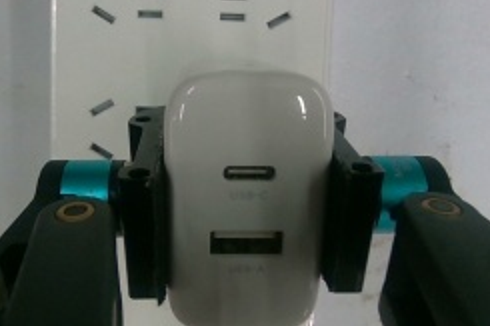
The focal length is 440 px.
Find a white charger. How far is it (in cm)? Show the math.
Pixel: (249, 119)
Edges: (171, 201), (325, 201)
Apparent size = 325 - 171 = 154 px
Actual size ≈ 3.3 cm
Distance from the camera = focal length · actual size / apparent size = 440 · 3.3 / 154 = 9.4 cm
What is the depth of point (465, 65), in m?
0.164
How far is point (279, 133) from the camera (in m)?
0.089
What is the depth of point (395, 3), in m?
0.162
